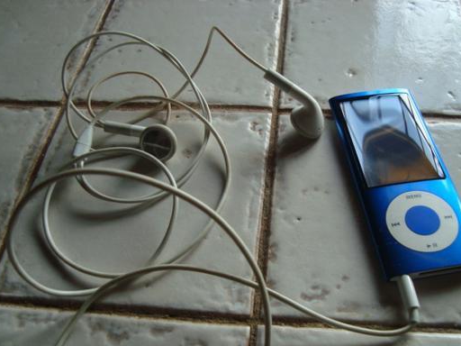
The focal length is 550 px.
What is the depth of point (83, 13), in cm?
33.5
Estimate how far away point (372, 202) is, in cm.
23.9
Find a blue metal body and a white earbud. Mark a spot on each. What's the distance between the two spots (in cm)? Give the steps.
Blue metal body: pixel (387, 193), depth ≈ 23.9 cm
White earbud: pixel (147, 137), depth ≈ 25.9 cm
Gap across the image ≈ 11.2 cm
Depth gap = 25.9 - 23.9 = 2.0 cm
Straight-line distance = √(gap across the image² + depth gap²) = √(11.2² + 2.0²) = 11.4 cm
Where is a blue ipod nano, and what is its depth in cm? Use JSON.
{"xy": [403, 186], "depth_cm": 24.0}
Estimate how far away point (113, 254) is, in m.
0.24
